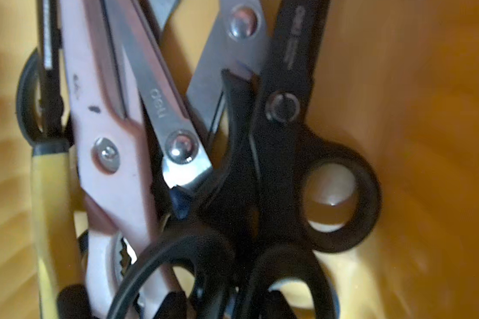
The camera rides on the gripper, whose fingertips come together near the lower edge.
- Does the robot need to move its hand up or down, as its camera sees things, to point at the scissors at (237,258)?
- Up
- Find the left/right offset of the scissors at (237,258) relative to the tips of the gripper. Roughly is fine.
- Right 5 millimeters
